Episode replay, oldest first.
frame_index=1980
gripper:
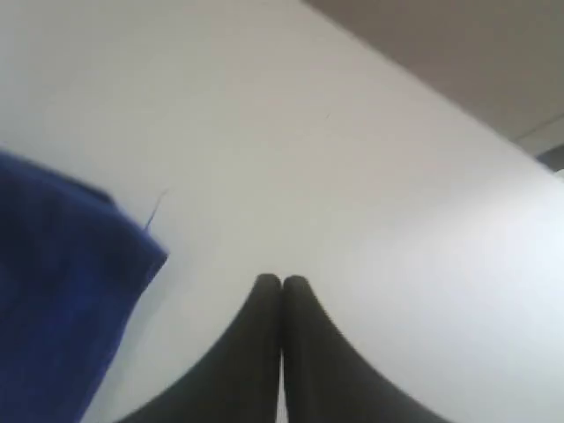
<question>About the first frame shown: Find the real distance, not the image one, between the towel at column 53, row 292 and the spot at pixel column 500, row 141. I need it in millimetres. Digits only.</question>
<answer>388</answer>
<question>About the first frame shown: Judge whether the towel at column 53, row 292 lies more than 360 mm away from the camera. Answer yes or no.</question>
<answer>No</answer>
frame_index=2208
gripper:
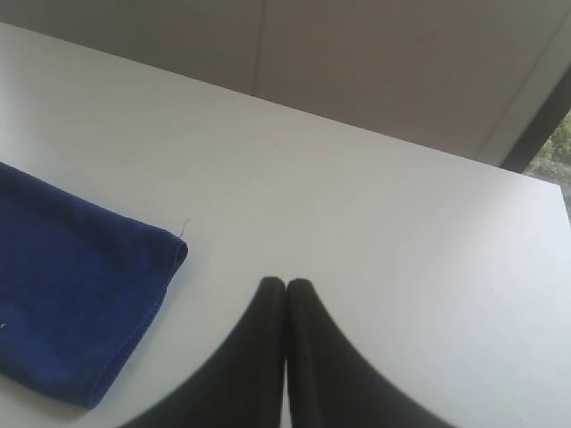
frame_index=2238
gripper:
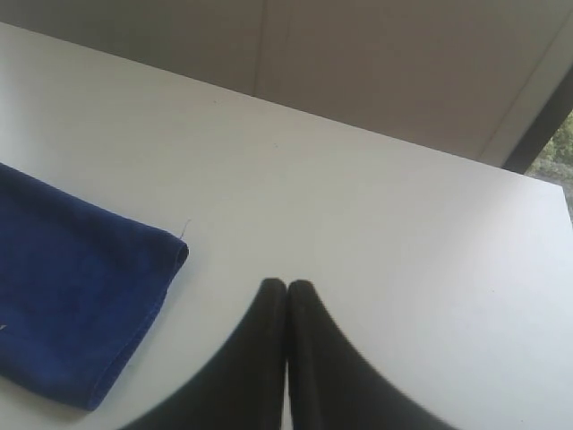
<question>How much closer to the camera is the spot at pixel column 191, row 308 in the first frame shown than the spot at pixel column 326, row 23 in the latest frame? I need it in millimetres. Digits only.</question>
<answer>649</answer>
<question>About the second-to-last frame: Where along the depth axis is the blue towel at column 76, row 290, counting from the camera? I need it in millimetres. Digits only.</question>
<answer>410</answer>
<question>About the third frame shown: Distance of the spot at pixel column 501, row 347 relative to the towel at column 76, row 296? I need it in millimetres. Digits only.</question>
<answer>411</answer>
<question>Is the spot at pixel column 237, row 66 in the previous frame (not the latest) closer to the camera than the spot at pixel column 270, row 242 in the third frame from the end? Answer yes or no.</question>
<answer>No</answer>
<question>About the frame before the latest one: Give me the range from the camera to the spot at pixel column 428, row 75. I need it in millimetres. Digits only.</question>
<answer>965</answer>
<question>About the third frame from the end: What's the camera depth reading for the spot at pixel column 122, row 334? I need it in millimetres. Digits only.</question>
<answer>230</answer>
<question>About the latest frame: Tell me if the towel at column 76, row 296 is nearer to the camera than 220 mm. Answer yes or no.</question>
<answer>No</answer>
